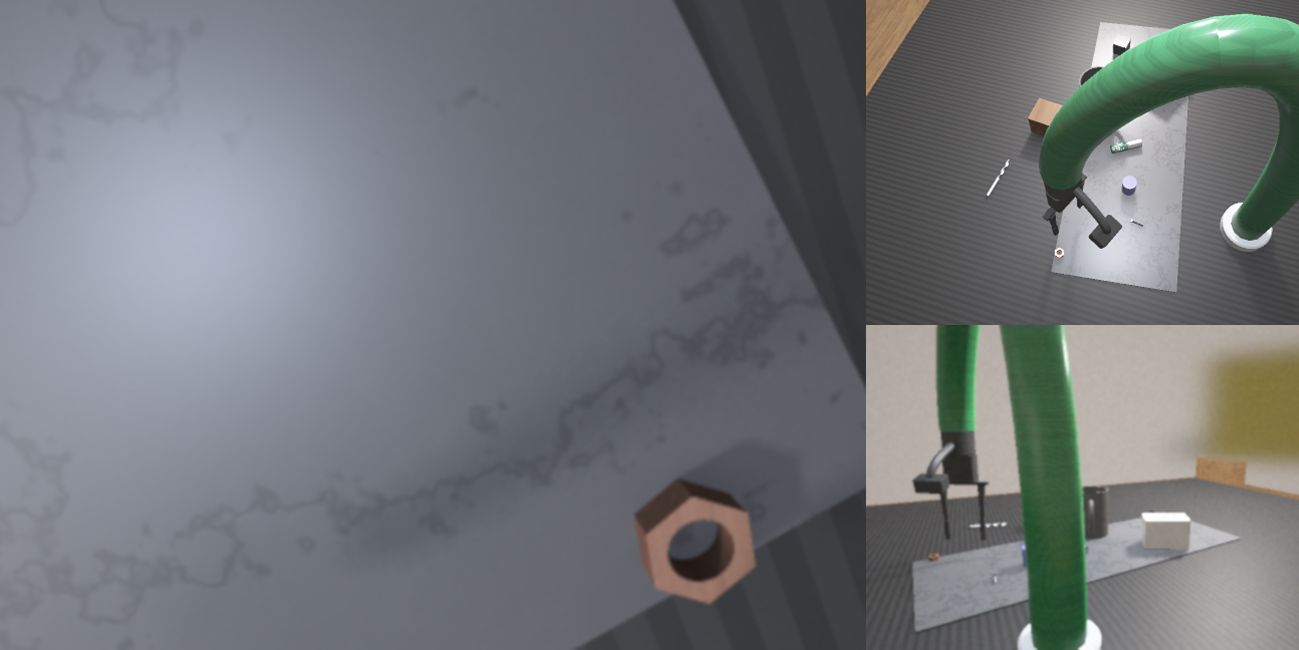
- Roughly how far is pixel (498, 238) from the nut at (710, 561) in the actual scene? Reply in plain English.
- ~6.3 centimeters
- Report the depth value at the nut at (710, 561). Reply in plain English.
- Close to 15.3 centimeters.
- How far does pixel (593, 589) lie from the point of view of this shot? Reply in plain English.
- About 15.8 centimeters from the camera.
